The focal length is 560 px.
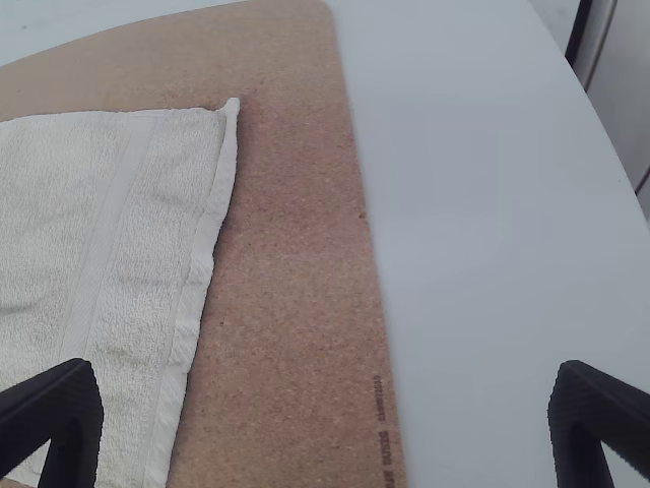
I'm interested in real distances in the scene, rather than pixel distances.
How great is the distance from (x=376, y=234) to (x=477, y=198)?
66 mm

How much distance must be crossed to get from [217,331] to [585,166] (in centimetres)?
25.3

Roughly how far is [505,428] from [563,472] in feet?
0.598

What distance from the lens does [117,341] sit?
287mm

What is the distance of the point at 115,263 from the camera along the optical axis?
312 millimetres

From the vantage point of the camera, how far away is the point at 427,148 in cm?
34.3

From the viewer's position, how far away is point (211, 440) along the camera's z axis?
26.4 cm

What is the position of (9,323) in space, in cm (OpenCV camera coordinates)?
(-20.2, 4.2, 29.2)

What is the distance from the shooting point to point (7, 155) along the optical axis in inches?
14.33

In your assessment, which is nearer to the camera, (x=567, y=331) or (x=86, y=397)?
(x=86, y=397)

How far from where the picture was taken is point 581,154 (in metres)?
0.338

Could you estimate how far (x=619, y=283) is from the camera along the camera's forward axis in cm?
29.3

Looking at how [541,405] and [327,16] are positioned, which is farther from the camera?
[327,16]

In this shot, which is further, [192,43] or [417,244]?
[192,43]

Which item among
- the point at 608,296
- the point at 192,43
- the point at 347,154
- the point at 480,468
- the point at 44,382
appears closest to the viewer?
the point at 44,382

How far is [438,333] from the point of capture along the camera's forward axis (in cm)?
28.7

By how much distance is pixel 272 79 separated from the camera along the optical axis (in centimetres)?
37.9

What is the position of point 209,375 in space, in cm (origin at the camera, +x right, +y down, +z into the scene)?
(-6.4, 6.2, 28.1)

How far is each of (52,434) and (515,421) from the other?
0.237 meters

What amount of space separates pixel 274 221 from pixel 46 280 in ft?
0.495

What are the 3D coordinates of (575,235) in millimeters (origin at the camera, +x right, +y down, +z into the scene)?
(147, -13, 310)

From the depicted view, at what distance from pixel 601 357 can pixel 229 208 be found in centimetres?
23.4

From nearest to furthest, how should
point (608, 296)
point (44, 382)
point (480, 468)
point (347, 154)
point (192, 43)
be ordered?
point (44, 382), point (480, 468), point (608, 296), point (347, 154), point (192, 43)
